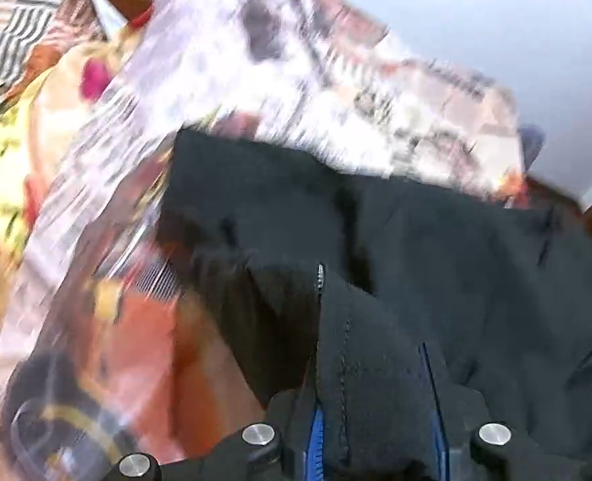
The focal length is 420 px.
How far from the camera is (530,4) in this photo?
120.2 cm

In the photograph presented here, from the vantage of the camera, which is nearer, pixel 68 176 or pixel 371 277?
pixel 371 277

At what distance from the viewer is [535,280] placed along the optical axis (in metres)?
0.35

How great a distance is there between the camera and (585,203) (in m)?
2.06

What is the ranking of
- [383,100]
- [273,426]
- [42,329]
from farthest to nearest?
1. [383,100]
2. [42,329]
3. [273,426]

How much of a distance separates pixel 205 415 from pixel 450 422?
0.773 feet

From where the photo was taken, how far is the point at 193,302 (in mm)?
345

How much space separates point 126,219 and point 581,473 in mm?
393

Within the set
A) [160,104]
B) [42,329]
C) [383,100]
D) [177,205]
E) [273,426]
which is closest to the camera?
[273,426]

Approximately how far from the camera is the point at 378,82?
649 millimetres

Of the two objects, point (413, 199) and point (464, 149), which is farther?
point (464, 149)

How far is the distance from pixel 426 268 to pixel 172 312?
22.5 cm

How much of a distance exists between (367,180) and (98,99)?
0.34m

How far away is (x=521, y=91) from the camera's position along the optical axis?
60.92 inches

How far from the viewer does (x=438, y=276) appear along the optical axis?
0.35m

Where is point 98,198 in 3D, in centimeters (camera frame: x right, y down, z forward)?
(-19.8, -4.2, 37.7)

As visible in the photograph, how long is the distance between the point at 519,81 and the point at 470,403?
6.023ft

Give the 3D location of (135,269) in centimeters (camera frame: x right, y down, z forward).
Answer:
(-14.5, 2.5, 35.2)

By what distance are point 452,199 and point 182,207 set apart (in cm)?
26.4

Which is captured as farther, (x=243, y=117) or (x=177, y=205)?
(x=243, y=117)

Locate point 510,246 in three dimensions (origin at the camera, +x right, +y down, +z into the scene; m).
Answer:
(0.211, 0.005, 0.369)

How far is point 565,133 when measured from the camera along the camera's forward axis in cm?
170.9

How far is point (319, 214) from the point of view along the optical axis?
1.248 ft
